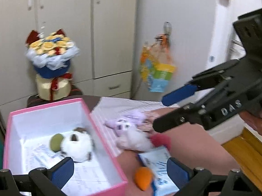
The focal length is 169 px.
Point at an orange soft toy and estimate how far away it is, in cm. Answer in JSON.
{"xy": [143, 178], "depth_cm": 34.8}
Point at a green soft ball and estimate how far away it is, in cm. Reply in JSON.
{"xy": [56, 141], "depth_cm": 41.4}
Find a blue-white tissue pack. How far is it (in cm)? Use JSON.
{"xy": [158, 170], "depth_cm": 37.3}
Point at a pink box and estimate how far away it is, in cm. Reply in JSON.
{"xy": [94, 125], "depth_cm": 36.9}
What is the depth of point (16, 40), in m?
0.75
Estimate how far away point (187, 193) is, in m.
0.07
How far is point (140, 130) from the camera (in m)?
0.48
